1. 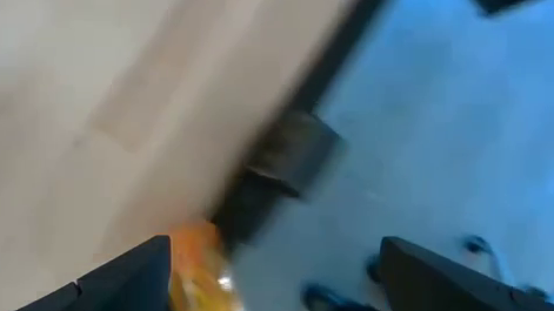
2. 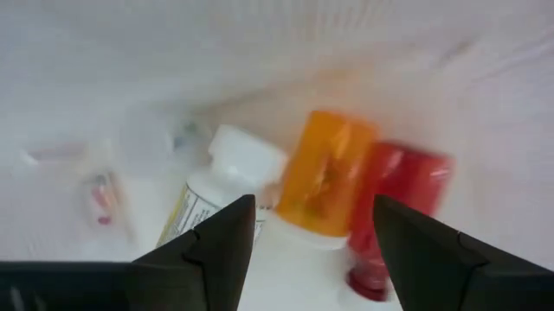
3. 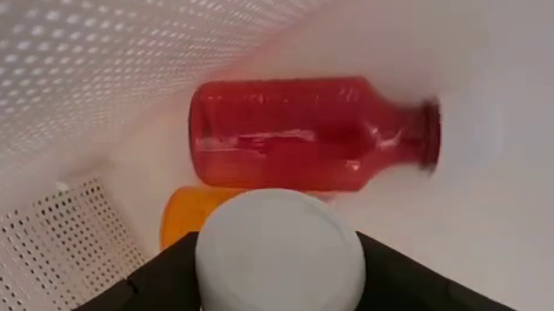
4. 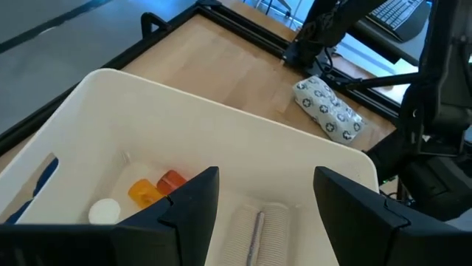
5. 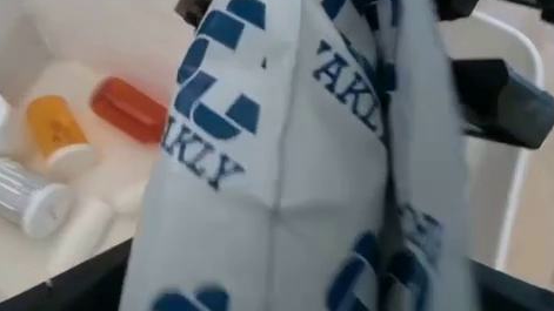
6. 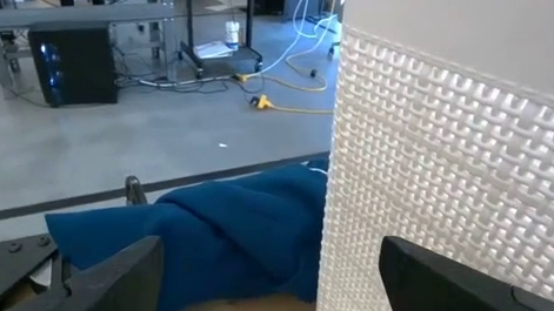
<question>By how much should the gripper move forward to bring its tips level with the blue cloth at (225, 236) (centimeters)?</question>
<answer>11.8</answer>
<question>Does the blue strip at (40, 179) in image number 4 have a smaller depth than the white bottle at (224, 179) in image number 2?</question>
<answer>No.</answer>
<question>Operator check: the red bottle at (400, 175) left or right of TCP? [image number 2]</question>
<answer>right</answer>
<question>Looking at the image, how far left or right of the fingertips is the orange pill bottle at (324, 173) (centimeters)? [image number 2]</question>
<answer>right by 1.5</answer>
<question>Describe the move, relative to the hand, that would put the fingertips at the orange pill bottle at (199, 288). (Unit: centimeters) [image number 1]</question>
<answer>left by 2.9, down by 8.8, forward by 10.9</answer>
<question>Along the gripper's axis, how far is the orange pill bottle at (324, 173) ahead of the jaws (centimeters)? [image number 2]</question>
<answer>4.8</answer>
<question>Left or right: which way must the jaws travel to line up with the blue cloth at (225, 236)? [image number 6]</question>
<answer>left</answer>
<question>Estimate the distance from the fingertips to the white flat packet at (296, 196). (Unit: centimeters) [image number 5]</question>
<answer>4.8</answer>
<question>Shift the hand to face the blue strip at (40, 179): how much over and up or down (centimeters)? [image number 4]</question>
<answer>left by 20.1, down by 6.3</answer>
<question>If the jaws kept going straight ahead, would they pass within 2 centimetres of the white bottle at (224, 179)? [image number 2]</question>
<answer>No.</answer>
